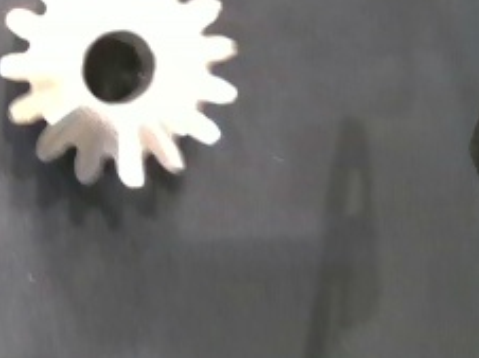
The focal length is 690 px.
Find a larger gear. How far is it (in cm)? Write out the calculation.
Location: (138, 102)
Edges: (8, 106), (205, 34)
Size in the image = √((205 - 8)² + (106 - 34)²) = 210 px
Real size ≈ 4.4 cm
Depth = focal length · real size / size in the image = 690 · 4.4 / 210 = 14.5 cm
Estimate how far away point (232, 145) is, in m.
0.179
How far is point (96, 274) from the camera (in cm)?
17.9
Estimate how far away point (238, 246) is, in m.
0.183
